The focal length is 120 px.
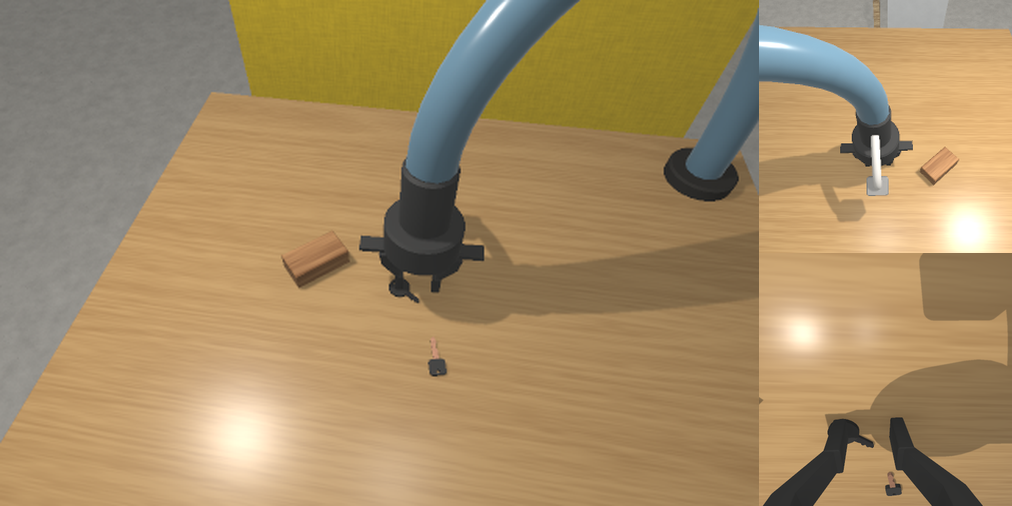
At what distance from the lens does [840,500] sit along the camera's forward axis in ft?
0.504

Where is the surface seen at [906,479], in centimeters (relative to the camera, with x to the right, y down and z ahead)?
(2.1, 11.2, 14.5)

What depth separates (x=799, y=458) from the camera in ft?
0.359

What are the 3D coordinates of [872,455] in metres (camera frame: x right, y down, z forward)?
(-0.014, 0.073, 0.120)

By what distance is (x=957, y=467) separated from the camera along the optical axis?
0.144 metres

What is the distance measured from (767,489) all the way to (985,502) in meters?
0.282

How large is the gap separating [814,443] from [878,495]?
0.116 m

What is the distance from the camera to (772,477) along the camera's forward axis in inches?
4.64

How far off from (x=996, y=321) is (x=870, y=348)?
0.234 feet

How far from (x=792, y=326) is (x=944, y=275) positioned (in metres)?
0.081

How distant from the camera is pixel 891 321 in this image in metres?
0.069

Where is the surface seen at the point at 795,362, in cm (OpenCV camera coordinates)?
(-5.7, -1.1, 7.0)

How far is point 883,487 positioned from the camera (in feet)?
0.489

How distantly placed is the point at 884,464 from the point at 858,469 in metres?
0.028

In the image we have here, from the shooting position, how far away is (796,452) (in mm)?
106

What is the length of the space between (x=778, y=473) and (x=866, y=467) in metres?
0.092

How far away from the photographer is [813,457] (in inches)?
4.38

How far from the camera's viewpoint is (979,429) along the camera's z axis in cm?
11.9
